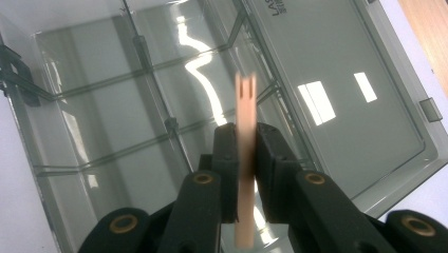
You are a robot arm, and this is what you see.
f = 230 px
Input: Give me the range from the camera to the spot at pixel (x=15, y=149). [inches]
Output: 5.4
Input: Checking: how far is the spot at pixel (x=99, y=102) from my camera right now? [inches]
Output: 5.9
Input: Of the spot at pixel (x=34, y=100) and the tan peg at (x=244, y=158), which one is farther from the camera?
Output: spot at pixel (x=34, y=100)
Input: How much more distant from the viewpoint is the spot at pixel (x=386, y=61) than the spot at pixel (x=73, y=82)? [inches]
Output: 1.9
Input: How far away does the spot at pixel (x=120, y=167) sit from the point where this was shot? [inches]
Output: 5.8
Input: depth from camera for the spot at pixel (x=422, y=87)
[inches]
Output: 7.6
